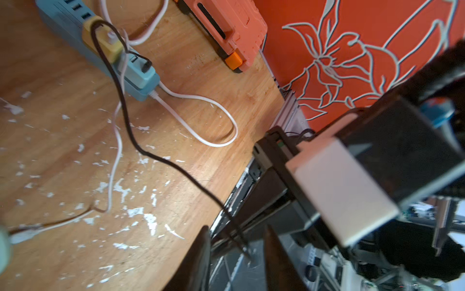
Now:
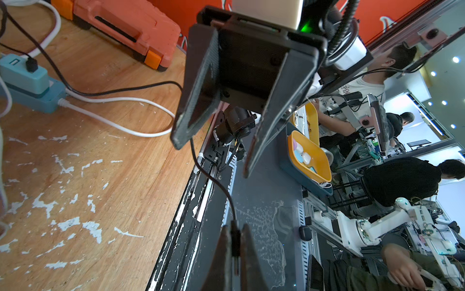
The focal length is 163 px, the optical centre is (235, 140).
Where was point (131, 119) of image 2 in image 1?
[200, 120]
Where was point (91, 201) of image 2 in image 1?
[154, 195]
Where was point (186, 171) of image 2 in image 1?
[231, 183]
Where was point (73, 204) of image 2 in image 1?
[141, 195]
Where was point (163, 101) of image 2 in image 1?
[229, 106]
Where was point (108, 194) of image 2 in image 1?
[167, 192]
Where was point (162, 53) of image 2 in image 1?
[245, 58]
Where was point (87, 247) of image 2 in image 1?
[143, 236]
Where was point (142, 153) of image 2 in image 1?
[201, 157]
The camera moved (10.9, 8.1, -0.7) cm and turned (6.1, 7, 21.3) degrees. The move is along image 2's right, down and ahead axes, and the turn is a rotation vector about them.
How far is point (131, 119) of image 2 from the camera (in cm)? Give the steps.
Match in image 1: (200, 120)
Lens distortion: small
With the camera's turn undone = (200, 120) rotated by (-6.1, -7, -21.3) degrees = (177, 155)
Parallax in x = 177 − 131 = 46 px
Pixels from centre = 177 − 235 = -58 px
Depth = (focal length × move right − pixels from centre × move ahead) / parallax = (163 × 10.9 − (-58) × (-0.7)) / 46 = (1776.7 − 40.6) / 46 = 1736.1 / 46 = 37.7 cm
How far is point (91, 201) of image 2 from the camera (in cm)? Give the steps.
Match in image 1: (154, 195)
Lens distortion: small
With the camera's turn undone = (154, 195) rotated by (-6.1, -7, -21.3) degrees = (155, 253)
Parallax in x = 155 − 91 = 64 px
Pixels from centre = 155 − 235 = -80 px
Depth = (focal length × move right − pixels from centre × move ahead) / parallax = (163 × 10.9 − (-80) × (-0.7)) / 64 = (1776.7 − 56) / 64 = 1720.7 / 64 = 26.9 cm
